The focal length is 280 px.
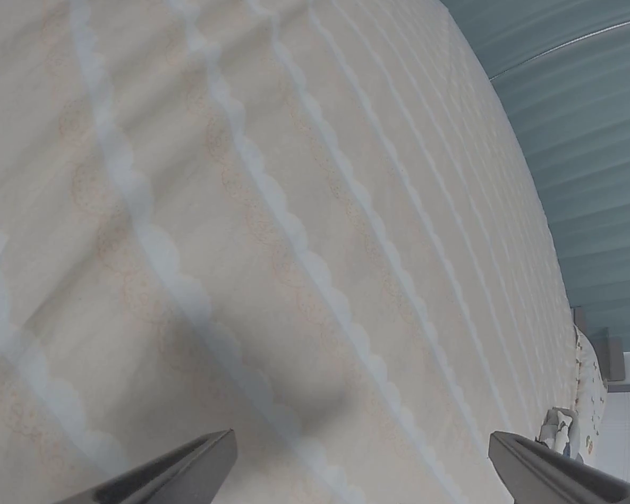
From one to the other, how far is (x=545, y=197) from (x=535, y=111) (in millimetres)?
425

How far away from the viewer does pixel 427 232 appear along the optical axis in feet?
0.90

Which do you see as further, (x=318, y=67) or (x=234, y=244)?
(x=318, y=67)

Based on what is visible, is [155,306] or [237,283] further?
[237,283]

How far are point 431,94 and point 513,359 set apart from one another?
45.2 cm

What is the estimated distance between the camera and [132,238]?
0.12 metres

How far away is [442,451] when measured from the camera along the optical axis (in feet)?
0.68

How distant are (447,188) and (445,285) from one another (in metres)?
0.14

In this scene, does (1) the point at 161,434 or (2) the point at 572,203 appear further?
(2) the point at 572,203

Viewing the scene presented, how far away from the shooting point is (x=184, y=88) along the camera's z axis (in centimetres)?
15.7

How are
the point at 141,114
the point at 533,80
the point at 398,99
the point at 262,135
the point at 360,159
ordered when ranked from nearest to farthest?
the point at 141,114 < the point at 262,135 < the point at 360,159 < the point at 398,99 < the point at 533,80

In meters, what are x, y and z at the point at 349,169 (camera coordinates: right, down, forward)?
(0.027, -0.069, 0.227)

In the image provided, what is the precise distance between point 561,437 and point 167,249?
2.405 ft

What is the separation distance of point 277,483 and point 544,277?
2.816 ft

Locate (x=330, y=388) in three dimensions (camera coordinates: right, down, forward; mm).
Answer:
(8, 88, 164)

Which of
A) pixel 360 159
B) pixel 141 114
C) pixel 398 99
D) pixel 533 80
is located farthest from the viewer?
pixel 533 80

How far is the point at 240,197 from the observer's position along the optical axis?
0.544 ft

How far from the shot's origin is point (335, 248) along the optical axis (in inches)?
7.74

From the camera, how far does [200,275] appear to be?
141 mm

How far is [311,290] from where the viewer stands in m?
0.18

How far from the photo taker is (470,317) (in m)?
0.29

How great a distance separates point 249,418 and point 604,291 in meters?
1.81

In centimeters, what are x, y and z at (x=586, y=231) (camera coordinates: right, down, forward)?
(132.6, -17.2, 98.4)
